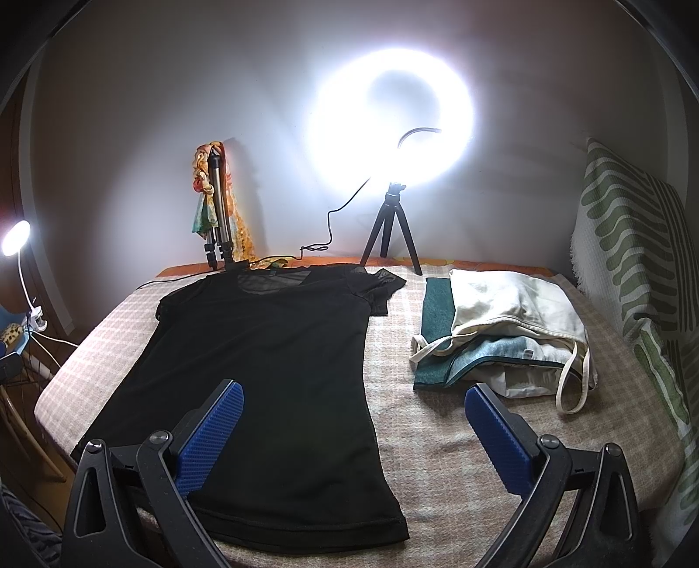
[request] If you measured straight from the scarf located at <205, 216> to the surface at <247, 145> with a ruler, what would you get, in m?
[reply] Around 0.201 metres.
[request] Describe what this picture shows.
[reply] A black short-sleeved top is spread out beside a pile of folded fabric on a checked cloth, with a bright ring light on a tripod behind them and two gripper jaws with blue pads in front.
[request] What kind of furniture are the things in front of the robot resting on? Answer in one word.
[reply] Table
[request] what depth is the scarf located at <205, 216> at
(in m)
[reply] Around 0.561 metres.
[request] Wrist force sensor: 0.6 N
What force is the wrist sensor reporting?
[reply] 0.6 N
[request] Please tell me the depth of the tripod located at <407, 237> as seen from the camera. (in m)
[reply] Around 0.546 metres.
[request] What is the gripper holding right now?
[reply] Nothing, it's empty
